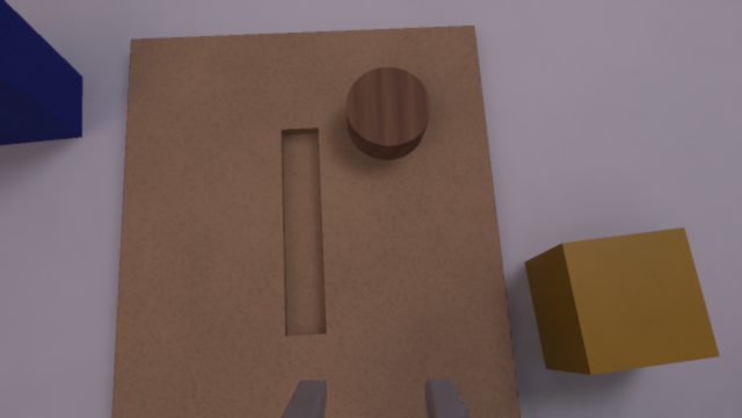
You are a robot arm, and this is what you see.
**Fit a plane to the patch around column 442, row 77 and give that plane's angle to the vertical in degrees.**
90

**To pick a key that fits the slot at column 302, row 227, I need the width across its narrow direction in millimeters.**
13

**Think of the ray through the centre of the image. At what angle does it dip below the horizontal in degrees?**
76

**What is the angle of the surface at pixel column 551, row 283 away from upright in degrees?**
0

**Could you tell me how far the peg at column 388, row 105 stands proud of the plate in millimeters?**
14

